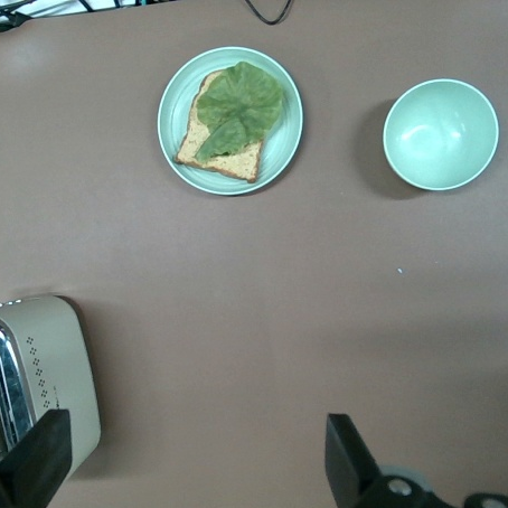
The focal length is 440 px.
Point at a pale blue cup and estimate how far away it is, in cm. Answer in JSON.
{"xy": [440, 137], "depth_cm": 56.3}
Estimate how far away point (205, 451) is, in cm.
64.6
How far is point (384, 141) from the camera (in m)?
0.539
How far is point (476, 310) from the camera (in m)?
0.585
